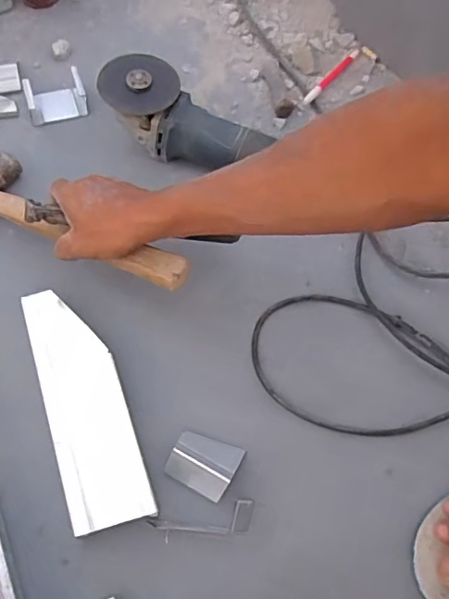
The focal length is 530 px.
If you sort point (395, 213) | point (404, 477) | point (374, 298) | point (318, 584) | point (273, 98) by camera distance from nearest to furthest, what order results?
point (395, 213)
point (318, 584)
point (404, 477)
point (374, 298)
point (273, 98)

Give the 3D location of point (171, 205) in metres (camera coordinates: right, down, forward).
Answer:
(-0.045, -0.078, 0.439)

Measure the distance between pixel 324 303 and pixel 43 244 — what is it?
1.080 feet

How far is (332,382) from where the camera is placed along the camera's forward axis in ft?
1.844

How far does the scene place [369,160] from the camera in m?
0.358

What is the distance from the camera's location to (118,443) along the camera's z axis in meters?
0.476

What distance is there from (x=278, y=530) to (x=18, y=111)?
23.84 inches

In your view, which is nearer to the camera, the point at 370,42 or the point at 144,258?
the point at 144,258

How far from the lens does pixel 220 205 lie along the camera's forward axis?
1.378ft

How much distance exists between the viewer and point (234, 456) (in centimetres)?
50.4

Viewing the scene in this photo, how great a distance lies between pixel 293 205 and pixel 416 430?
0.287 metres

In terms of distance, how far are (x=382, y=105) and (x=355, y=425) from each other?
319 millimetres

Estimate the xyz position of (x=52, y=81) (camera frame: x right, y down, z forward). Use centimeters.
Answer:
(-24.8, -31.0, 73.9)

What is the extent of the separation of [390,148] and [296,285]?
0.285 metres

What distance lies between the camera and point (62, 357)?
1.686ft

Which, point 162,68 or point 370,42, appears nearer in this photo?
point 162,68

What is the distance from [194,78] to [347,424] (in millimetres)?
519

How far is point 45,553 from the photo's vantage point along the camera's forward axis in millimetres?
432

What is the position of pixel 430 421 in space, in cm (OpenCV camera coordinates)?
(20.2, 12.4, 55.4)

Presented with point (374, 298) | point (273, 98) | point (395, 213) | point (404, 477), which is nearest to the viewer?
point (395, 213)

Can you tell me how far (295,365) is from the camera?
563 millimetres

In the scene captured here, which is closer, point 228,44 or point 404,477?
point 404,477

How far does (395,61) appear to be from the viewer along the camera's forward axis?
31.21 inches
